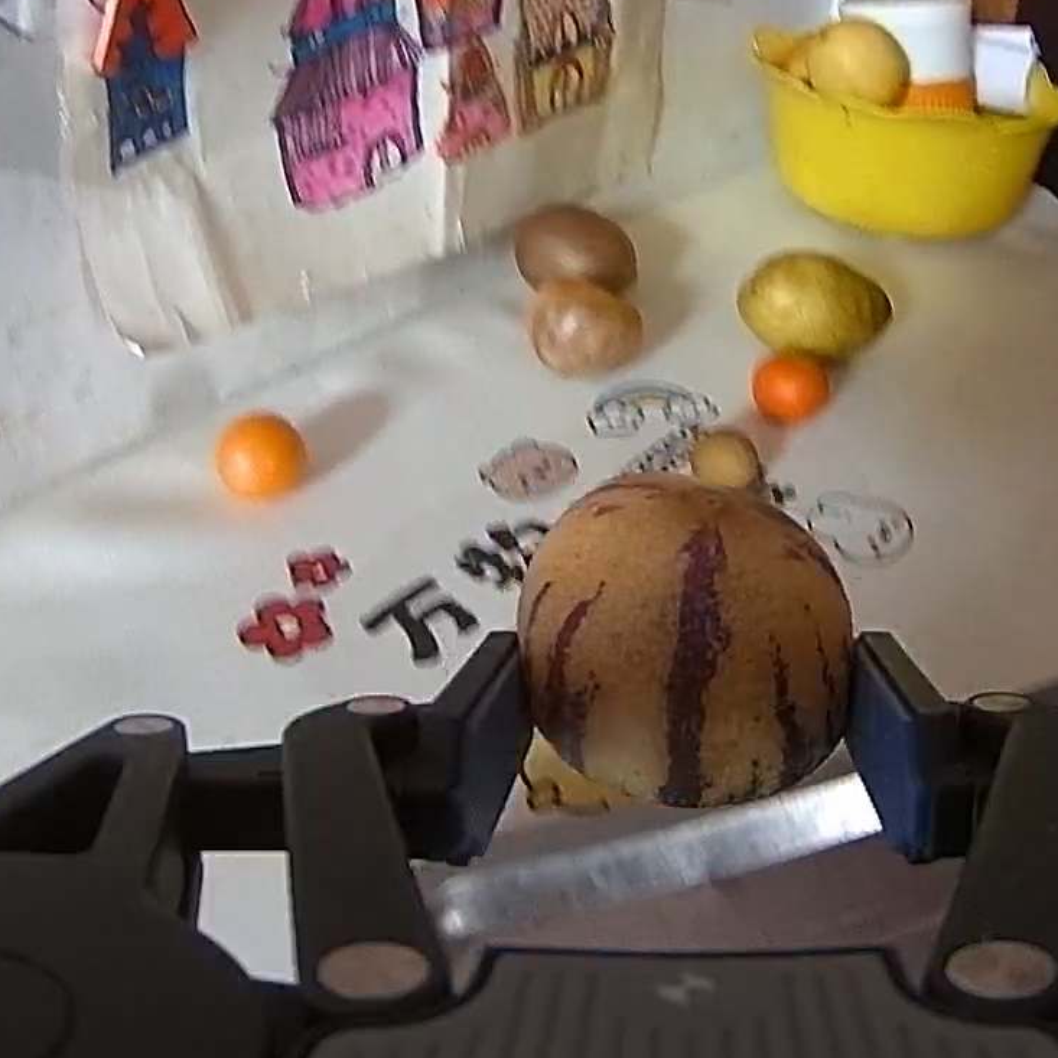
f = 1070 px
How far back from the lens is the yellow-green fruit located at (801,302)?
=> About 19.5 inches
Which is the closer of the two, the brown striped melon located at (680,614) or the yellow bowl?
=> The brown striped melon
0.8 inches wide hole, the brown striped melon located at (680,614) pass or not
=> No
Using depth, how far is the yellow bowl located at (881,171) from the yellow-green fruit located at (801,302)?
=> About 6.5 inches
